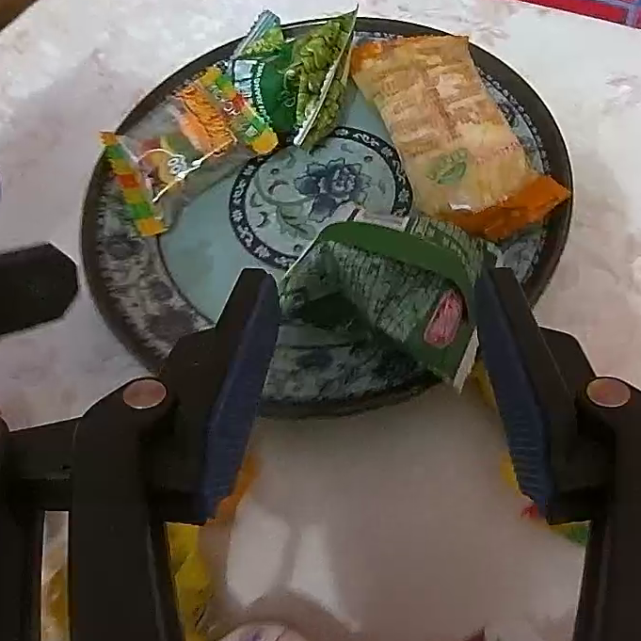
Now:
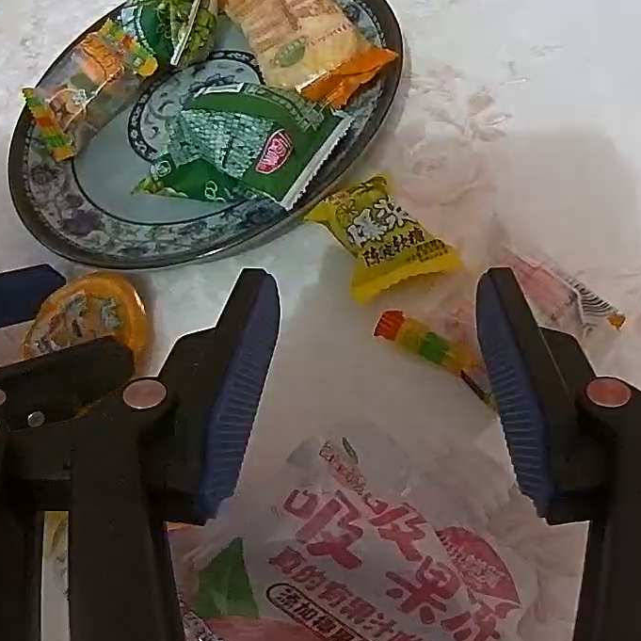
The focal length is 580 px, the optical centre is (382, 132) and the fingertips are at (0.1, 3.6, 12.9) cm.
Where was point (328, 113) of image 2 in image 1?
[485, 251]
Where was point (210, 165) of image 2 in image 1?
[357, 309]
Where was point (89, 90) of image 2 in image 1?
[190, 159]
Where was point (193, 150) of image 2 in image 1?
[333, 283]
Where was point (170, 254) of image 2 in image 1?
[290, 396]
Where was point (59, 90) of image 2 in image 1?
[150, 148]
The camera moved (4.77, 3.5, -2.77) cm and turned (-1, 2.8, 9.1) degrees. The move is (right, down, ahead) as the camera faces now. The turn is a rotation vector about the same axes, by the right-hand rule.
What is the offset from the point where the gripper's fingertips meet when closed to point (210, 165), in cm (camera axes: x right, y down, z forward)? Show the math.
Same point in image 1: (357, 309)
Lens distortion: small
With the camera's turn undone = (357, 309) rotated by (1, -2.8, -9.1) degrees = (356, 302)
Disparity in x = 356 - 210 = 146 px
Pixels from centre = 356 - 382 = -26 px
Depth = (focal length × move right - pixels from centre × move ahead) / disparity = (580 × 4.77 - (-26) × (-2.77)) / 146 = (2766.6 - 72.02) / 146 = 2694.58 / 146 = 18.5 cm
Right of the camera ≈ -5.7 cm
Down from the camera ≈ 1.1 cm
From the fingertips = (right, down, depth) - fingertips = (-5.7, 1.1, 18.5) - (0.1, 3.6, 12.9) = (-5.8, -2.5, 5.6) cm
Is that point where the fingertips would close? no
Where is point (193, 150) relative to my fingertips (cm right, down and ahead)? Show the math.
Same point in image 1: (333, 283)
Lens distortion: small
With the camera's turn undone = (333, 283) rotated by (1, -2.8, -9.1) degrees = (328, 281)
Disparity in x = 328 - 193 = 135 px
Pixels from centre = 328 - 382 = -54 px
Depth = (focal length × move right - pixels from centre × move ahead) / disparity = (580 × 4.77 - (-54) × (-2.77)) / 135 = (2766.6 - 149.58) / 135 = 2617.02 / 135 = 19.4 cm
Right of the camera ≈ -6.6 cm
Down from the camera ≈ 0.6 cm
From the fingertips = (right, down, depth) - fingertips = (-6.6, 0.6, 19.4) - (0.1, 3.6, 12.9) = (-6.7, -3.0, 6.5) cm
Is that point where the fingertips would close? no
